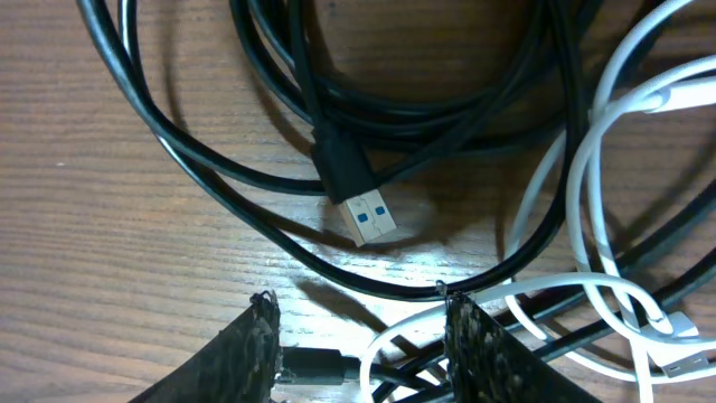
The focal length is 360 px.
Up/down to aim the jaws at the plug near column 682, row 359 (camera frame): down
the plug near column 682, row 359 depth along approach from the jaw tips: 1.3 centimetres
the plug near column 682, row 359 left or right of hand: right
